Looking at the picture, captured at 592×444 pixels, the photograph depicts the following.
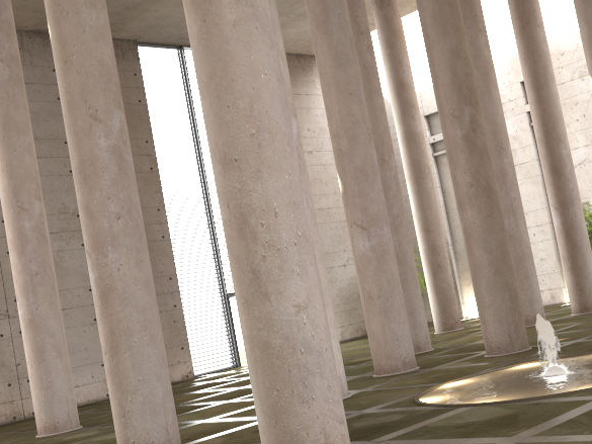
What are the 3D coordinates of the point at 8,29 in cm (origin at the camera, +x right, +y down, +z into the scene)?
(-580, -389, 1861)

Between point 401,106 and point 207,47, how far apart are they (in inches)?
728

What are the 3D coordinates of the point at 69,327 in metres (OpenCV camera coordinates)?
(-6.12, 2.85, 24.82)

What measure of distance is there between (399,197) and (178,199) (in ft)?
31.8

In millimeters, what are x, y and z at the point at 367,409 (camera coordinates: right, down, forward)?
(993, 2581, 12335)

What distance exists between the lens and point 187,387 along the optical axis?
23495mm

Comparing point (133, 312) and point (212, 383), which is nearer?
point (133, 312)

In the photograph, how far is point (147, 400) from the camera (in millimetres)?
11592

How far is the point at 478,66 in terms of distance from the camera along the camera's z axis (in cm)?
2220

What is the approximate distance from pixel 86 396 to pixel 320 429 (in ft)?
59.4

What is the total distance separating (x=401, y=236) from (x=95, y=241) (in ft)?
32.3

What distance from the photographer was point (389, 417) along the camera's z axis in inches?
440

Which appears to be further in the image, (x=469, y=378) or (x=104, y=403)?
(x=104, y=403)

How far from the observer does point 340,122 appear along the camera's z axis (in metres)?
16.8

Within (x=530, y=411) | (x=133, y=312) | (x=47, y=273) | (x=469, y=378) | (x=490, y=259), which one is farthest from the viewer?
(x=47, y=273)

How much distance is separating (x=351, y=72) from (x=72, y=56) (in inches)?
251

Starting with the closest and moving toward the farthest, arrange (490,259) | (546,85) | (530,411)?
(530,411) < (490,259) < (546,85)

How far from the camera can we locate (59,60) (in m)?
12.1

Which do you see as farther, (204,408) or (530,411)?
(204,408)

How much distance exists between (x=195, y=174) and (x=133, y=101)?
3.08m

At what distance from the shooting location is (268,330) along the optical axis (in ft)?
26.1

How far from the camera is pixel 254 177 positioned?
806cm

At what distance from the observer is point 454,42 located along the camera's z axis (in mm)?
16474
